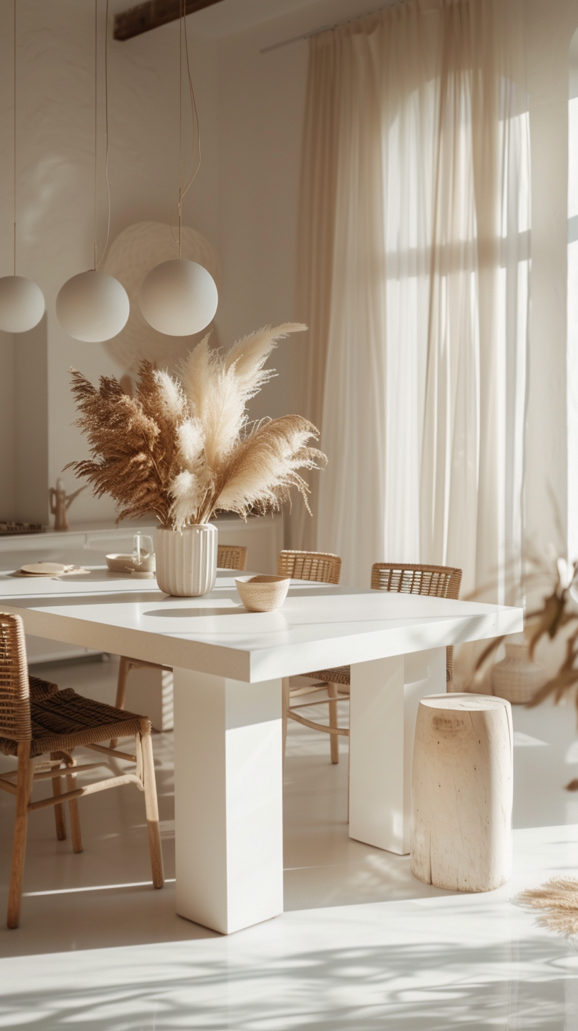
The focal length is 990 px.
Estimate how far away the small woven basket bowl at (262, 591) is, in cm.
279.7
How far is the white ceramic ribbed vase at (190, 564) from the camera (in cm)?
308.6
